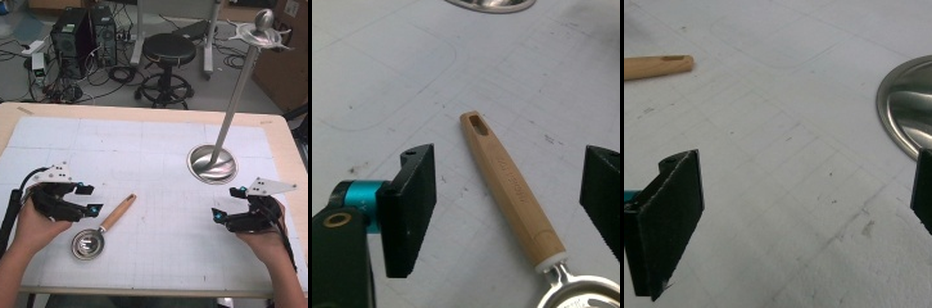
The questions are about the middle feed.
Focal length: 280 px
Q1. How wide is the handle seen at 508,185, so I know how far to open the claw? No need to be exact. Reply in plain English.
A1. 2 centimeters, roughly.

